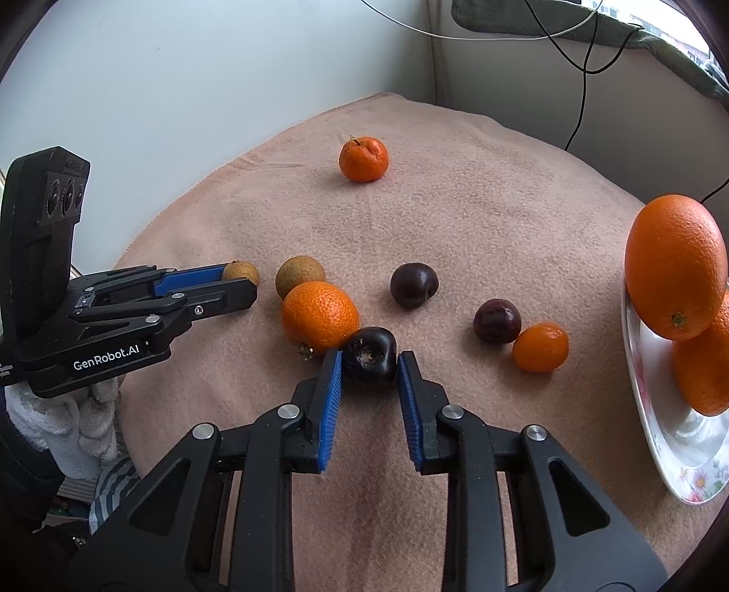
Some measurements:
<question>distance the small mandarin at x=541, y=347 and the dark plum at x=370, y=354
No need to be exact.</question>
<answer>Around 8 cm</answer>
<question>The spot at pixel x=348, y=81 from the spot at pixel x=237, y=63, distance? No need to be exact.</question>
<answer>Around 16 cm</answer>
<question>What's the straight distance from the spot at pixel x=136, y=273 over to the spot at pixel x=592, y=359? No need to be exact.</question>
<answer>Around 29 cm</answer>
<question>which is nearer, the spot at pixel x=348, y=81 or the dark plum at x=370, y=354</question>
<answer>The dark plum at x=370, y=354</answer>
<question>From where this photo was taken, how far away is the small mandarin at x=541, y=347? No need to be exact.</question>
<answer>Around 11 cm</answer>
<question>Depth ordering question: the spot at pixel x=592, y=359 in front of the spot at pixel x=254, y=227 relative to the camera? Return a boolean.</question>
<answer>True</answer>
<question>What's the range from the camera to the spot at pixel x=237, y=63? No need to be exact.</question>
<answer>Around 21 cm</answer>
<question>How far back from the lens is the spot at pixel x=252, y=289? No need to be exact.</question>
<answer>Around 16 cm</answer>
